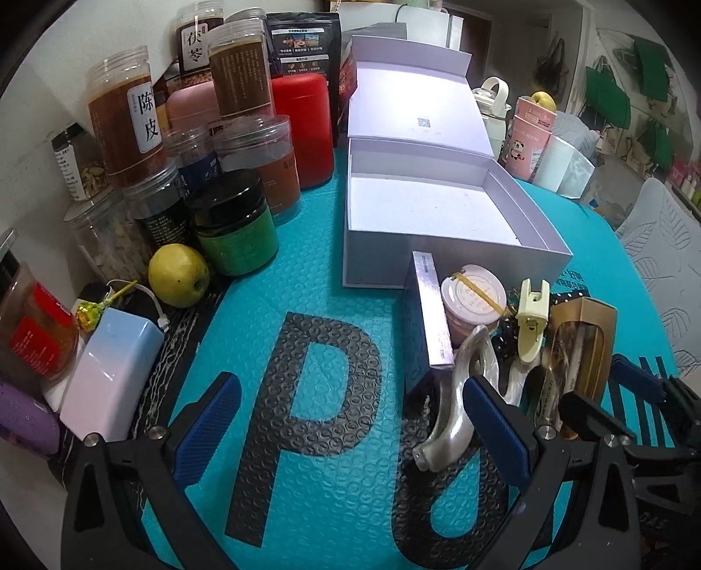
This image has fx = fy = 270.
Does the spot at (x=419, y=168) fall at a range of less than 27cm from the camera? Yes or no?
No
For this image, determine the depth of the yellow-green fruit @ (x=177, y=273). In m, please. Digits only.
0.183
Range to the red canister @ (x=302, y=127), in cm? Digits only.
26.8
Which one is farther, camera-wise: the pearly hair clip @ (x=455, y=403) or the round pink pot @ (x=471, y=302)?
round pink pot
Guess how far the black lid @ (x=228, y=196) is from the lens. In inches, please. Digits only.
7.2
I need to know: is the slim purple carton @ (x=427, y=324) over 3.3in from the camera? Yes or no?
Yes
